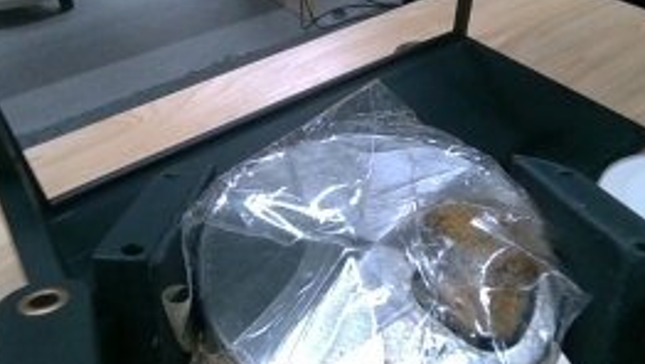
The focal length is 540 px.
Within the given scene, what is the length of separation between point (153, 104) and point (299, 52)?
0.147 m

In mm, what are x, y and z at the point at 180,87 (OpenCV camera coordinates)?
(-440, -295, 1640)

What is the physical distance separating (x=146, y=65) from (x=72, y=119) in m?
0.323

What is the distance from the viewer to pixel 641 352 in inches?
3.02

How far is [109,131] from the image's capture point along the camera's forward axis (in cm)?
42.7

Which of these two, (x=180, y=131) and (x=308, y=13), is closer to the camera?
(x=180, y=131)

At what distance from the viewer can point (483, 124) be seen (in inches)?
16.07

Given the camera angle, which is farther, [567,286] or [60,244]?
[60,244]

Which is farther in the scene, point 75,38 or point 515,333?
point 75,38

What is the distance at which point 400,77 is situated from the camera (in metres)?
0.454

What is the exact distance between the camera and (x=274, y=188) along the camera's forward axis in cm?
9.1

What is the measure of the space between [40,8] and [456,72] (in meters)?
2.073

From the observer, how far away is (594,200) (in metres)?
0.087

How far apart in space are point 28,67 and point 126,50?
0.319 meters

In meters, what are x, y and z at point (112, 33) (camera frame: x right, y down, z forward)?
(-0.762, -0.539, 1.895)

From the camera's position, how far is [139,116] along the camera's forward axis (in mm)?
443

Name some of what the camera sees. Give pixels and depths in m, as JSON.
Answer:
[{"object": "foil-capped jar", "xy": [365, 276], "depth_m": 0.077}]

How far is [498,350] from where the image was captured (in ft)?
0.233
